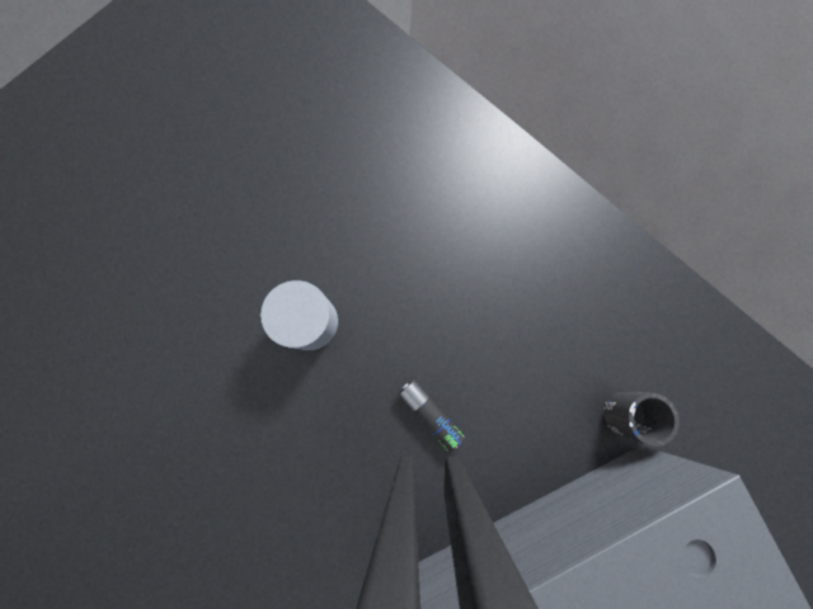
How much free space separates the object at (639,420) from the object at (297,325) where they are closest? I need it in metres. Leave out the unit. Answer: 0.194
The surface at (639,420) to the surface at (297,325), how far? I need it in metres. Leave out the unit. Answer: 0.240
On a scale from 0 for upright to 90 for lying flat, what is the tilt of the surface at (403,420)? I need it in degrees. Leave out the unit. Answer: 90
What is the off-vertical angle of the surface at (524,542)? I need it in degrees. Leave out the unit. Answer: 0
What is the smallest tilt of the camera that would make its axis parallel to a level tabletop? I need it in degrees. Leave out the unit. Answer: 80
